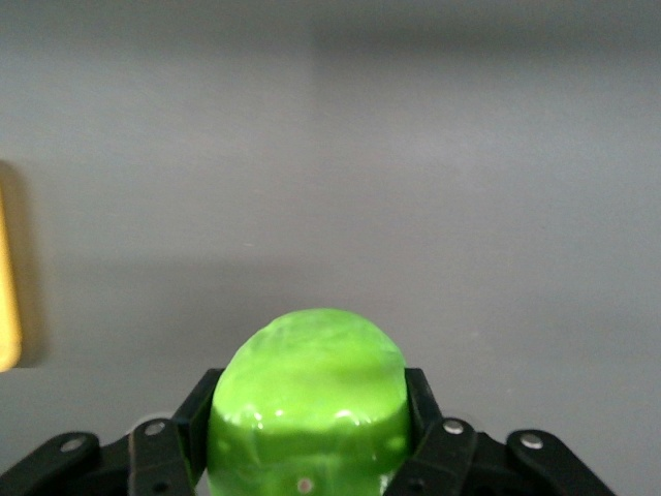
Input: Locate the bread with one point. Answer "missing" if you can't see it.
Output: missing
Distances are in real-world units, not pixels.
Input: So how far is the spot at 290,202 from the spot at 212,62?
Output: 0.173 meters
Input: At which pixel can you see an apple, and how far away, in metres? Answer "missing" if you can't see it.
Output: 307,397, 0.111 meters
